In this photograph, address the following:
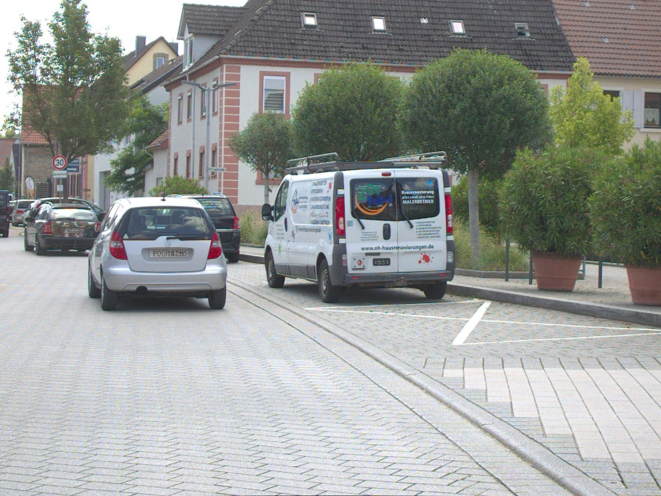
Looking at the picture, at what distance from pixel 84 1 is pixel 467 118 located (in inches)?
1379

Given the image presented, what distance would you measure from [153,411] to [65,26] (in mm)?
49429

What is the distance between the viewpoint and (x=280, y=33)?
57.7m

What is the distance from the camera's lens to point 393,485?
8.06 metres

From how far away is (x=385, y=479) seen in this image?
8.23 m

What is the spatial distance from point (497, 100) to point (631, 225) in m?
8.64

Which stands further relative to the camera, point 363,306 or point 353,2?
point 353,2

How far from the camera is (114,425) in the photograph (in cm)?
1025

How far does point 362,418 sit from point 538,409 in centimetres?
134

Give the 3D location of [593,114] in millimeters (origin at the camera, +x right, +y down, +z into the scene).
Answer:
(8485, -4290, 45750)

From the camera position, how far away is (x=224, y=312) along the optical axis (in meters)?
19.9

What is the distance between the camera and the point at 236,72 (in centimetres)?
5661

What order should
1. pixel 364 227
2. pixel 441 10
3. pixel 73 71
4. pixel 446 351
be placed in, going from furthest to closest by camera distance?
pixel 441 10 → pixel 73 71 → pixel 364 227 → pixel 446 351

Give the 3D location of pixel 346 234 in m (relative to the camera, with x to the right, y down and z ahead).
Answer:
(0.23, -0.19, 20.17)

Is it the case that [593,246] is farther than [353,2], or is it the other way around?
[353,2]

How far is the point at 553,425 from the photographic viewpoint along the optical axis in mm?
9977

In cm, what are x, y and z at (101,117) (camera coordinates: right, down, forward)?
(-910, -515, 5626)

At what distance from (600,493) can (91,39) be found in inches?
2029

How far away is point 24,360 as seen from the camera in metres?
14.4

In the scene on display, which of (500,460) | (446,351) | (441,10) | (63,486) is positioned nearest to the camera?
(63,486)

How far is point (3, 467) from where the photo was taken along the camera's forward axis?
8.50 metres

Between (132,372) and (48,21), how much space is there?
46756mm

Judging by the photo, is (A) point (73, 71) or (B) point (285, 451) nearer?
(B) point (285, 451)
